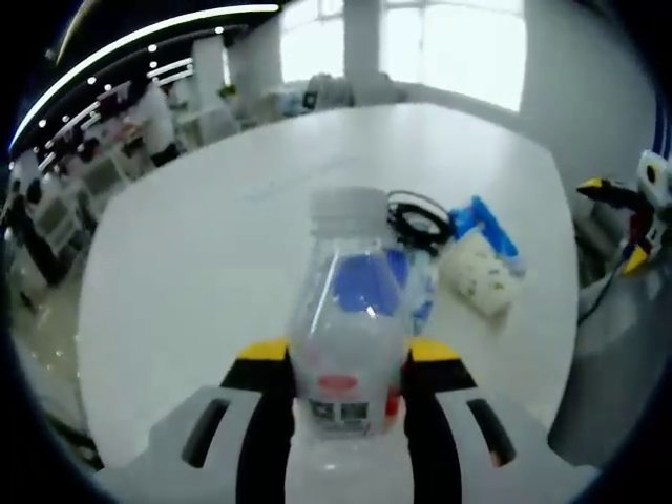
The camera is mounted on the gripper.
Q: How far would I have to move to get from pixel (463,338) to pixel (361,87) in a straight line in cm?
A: around 159.8cm
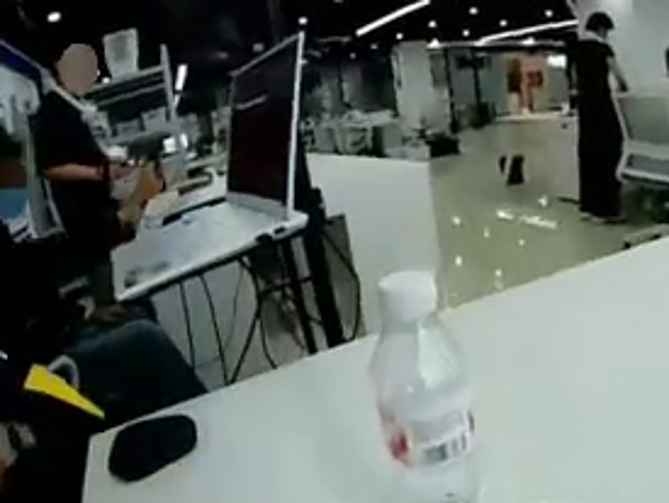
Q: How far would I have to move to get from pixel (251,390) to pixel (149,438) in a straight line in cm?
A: around 13.7cm
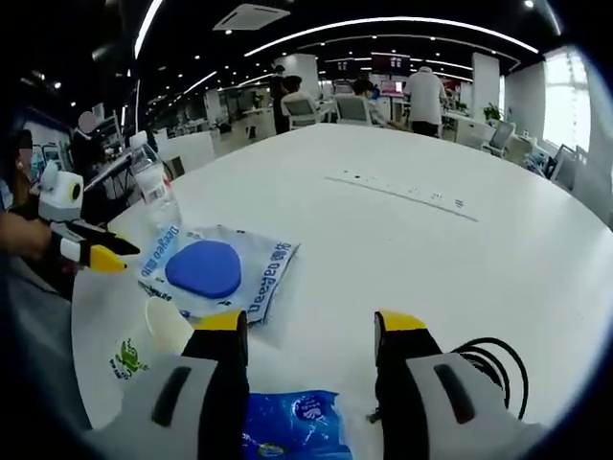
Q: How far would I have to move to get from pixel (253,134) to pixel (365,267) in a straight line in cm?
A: around 528.1cm
